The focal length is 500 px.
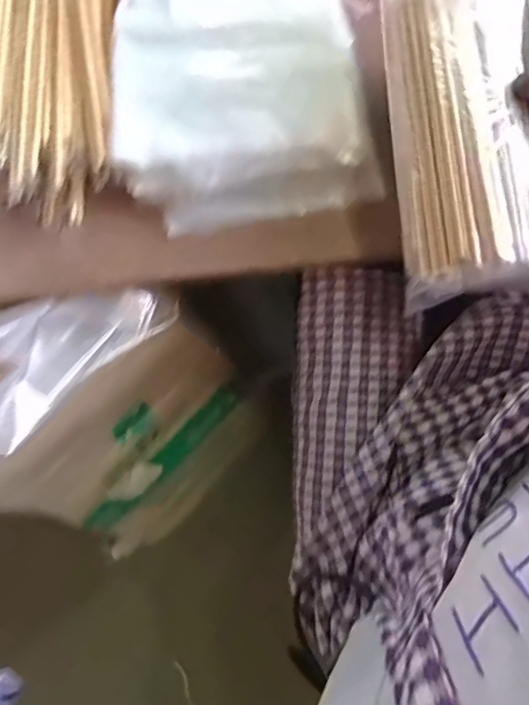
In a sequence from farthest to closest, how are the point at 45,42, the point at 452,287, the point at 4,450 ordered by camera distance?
the point at 45,42 → the point at 4,450 → the point at 452,287

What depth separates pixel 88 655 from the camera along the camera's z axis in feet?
2.819

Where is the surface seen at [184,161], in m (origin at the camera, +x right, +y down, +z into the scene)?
(-0.069, -0.167, 0.424)

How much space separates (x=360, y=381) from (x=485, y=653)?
0.916ft

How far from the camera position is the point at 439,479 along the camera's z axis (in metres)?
0.392

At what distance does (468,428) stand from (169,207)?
32.6 cm

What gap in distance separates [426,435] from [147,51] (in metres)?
0.423

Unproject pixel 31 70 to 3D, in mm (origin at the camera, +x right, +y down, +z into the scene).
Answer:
(-207, -252, 436)

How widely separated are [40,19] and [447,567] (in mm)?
543

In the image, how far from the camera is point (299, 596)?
43.9 cm

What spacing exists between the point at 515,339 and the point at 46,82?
475mm

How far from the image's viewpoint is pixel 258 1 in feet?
1.423

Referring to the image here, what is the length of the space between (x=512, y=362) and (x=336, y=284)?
0.575 ft

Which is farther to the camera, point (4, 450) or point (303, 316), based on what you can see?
point (303, 316)

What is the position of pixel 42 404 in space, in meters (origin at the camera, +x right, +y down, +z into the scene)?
(-0.181, 0.040, 0.429)

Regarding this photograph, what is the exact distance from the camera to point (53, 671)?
81.4 cm

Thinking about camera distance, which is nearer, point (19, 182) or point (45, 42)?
point (19, 182)

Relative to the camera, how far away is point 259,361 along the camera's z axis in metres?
0.808

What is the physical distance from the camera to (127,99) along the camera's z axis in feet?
1.401

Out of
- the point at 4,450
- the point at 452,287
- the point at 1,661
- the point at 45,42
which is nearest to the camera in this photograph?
the point at 452,287

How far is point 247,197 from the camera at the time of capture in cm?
43.5

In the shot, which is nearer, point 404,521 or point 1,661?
point 404,521

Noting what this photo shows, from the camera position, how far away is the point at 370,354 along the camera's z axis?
443 mm
